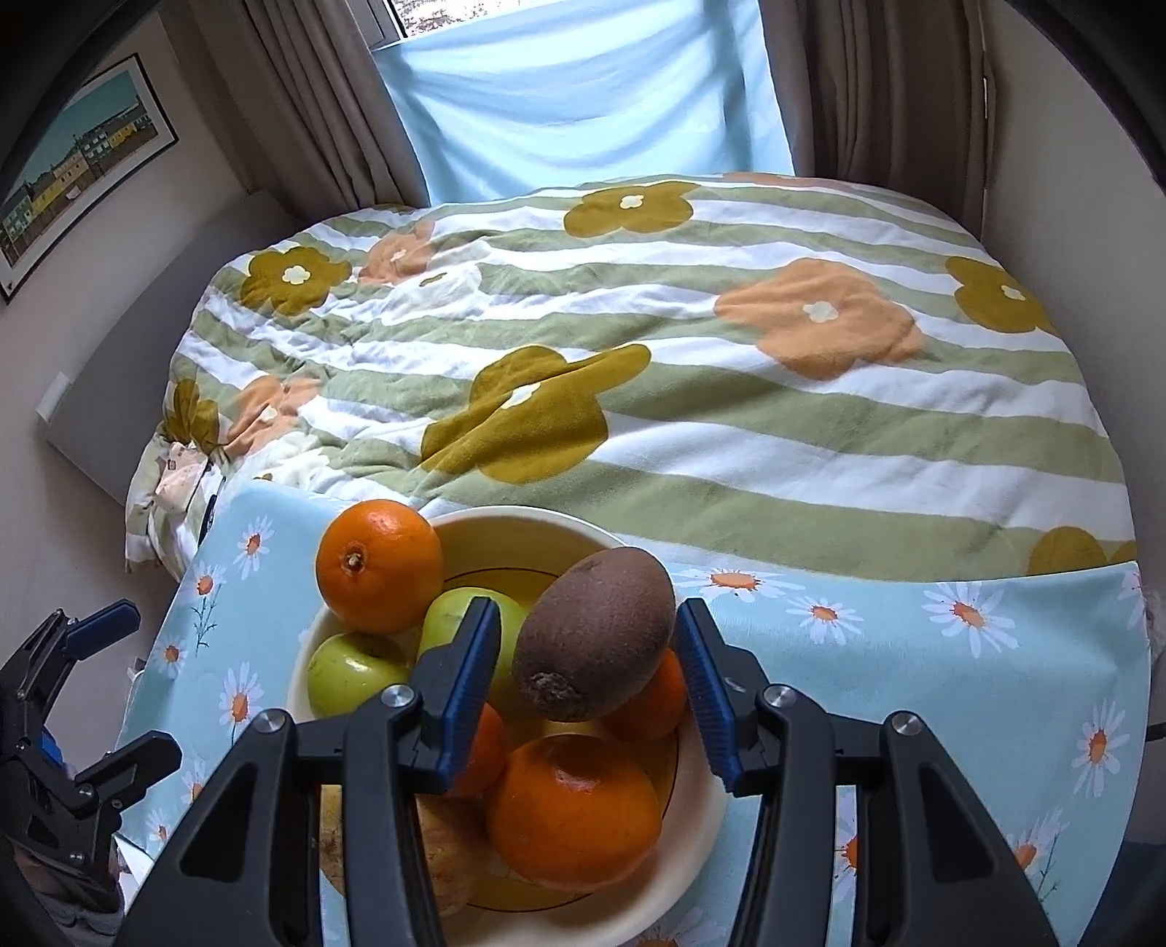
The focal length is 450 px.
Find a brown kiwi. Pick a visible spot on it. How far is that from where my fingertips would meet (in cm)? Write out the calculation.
Where the fingertips would meet: pixel (588, 621), depth ≈ 12.9 cm
Brown kiwi: pixel (592, 639), depth ≈ 10.8 cm
Ahead = object depth - fingertip depth = 10.8 - 12.9 = -2.1 cm
Right of the fingertips ≈ 0.1 cm
Down from the fingertips ≈ -0.1 cm
Total distance = √(ahead² + right² + down²) = √((-2.1)² + 0.1² + (-0.1)²) = 2.1 cm
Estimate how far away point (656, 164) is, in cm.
101.5
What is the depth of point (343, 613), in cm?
15.9
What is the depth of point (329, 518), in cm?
27.6
